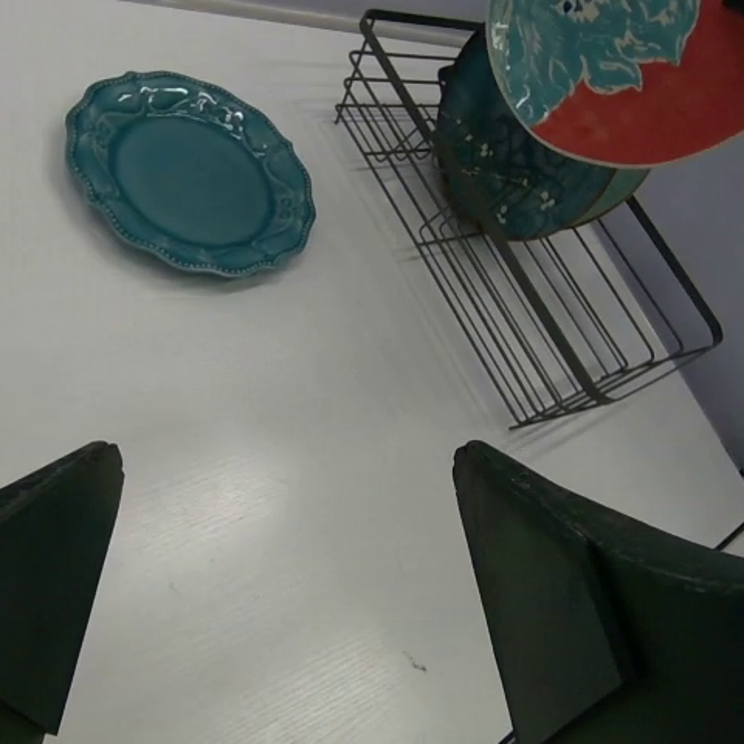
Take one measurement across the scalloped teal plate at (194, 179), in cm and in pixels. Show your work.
True size ≈ 20.2 cm
Edges: (67, 116), (308, 228)
Size in pixels = √((308 − 67)² + (228 − 116)²) = 266 px
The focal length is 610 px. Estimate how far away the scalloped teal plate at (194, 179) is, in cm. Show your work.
Depth = focal length × true size / size in pixels = 610 × 20.2 / 266 = 46.3 cm
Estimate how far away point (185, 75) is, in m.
0.52
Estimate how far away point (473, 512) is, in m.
0.13
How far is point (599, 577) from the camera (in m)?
0.08
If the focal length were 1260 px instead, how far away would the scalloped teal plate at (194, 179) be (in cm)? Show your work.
Depth = focal length × true size / size in pixels = 1260 × 20.2 / 266 = 95.7 cm
